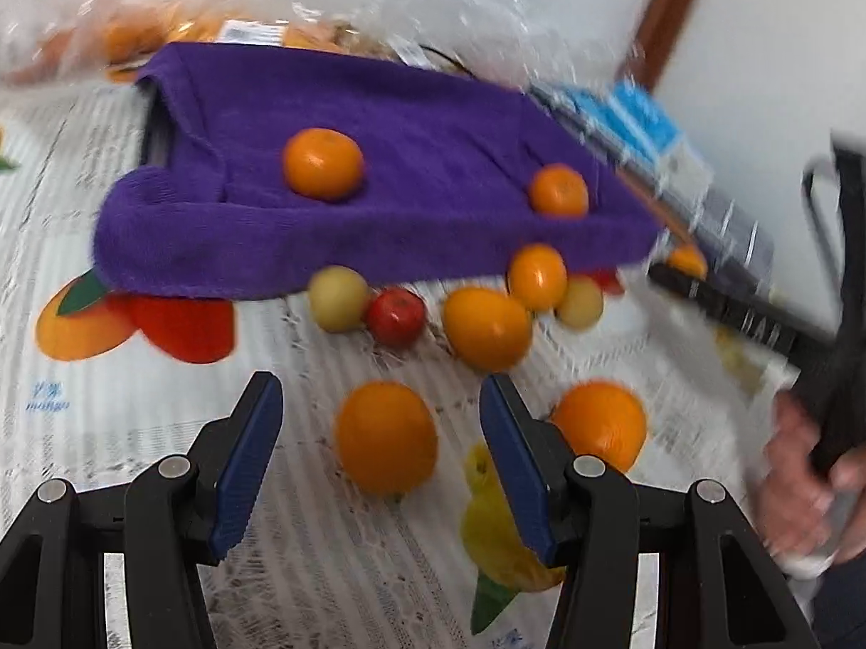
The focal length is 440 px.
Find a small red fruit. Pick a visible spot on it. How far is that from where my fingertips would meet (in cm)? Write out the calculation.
Where the fingertips would meet: pixel (380, 383), depth ≈ 13.1 cm
Small red fruit: pixel (398, 314), depth ≈ 16.5 cm
Ahead = object depth − fingertip depth = 16.5 − 13.1 = 3.4 cm
Right of the fingertips ≈ 0.7 cm
Down from the fingertips ≈ -1.8 cm
Distance = √(ahead² + right² + down²) = √(3.4² + 0.7² + (-1.8)²) = 3.9 cm
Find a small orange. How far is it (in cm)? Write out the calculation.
Position in the image: (323, 162)
Opposite edges: (282, 159), (363, 169)
Span in pixels = √((363 − 282)² + (169 − 159)²) = 82 px
True span ≈ 4.1 cm
Distance = focal length × true span / span in pixels = 440 × 4.1 / 82 = 22.0 cm
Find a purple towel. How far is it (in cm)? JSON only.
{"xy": [453, 149], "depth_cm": 31.4}
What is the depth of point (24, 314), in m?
0.127
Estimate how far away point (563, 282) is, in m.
0.203
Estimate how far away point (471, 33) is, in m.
0.459
